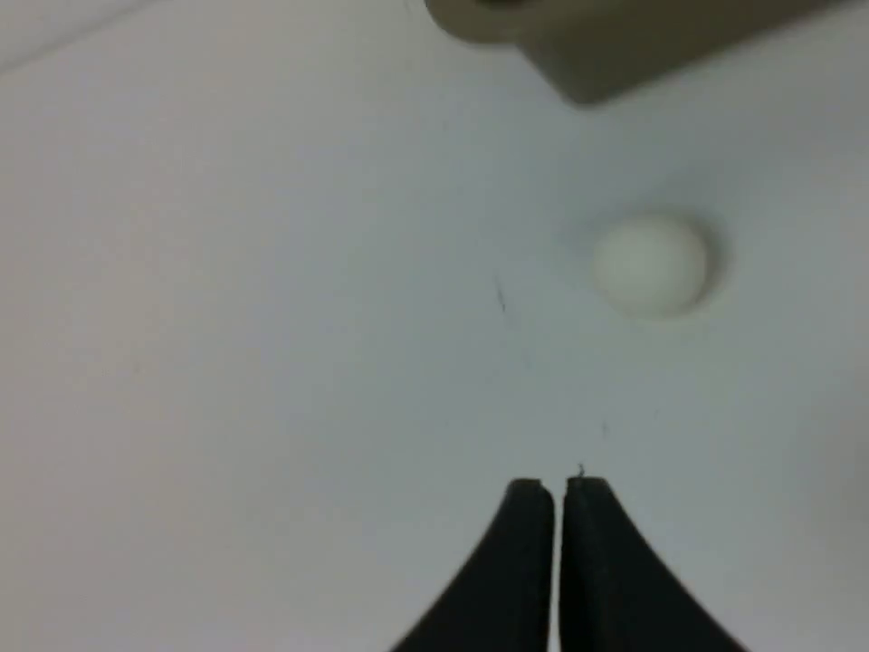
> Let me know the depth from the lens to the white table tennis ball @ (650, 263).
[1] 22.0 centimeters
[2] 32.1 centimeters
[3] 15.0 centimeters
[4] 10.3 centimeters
2
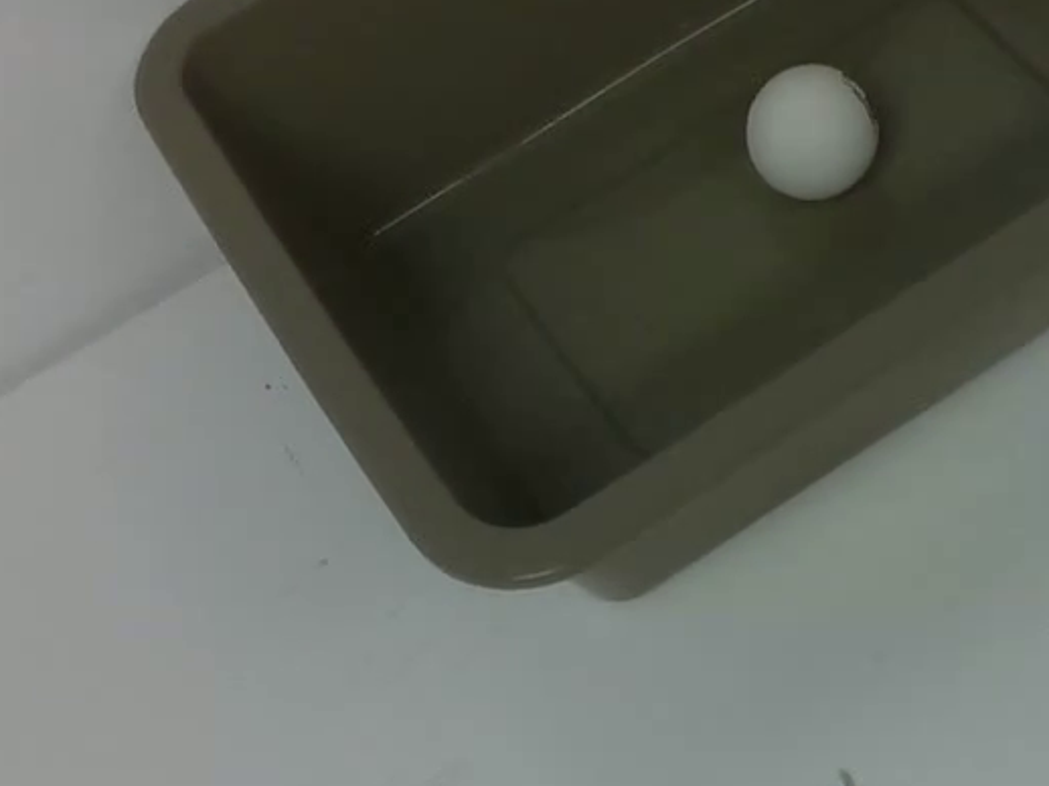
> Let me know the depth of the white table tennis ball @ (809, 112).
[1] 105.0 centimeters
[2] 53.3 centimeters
2
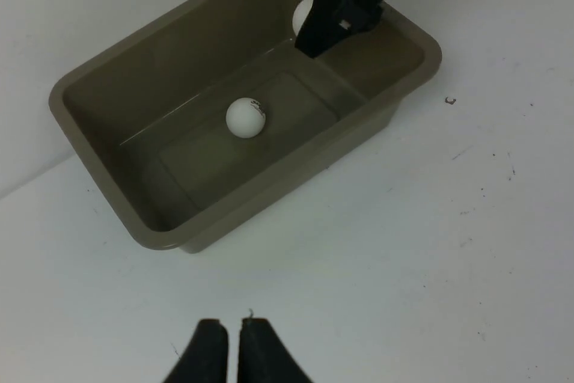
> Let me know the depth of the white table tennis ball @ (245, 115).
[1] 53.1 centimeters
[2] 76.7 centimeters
1
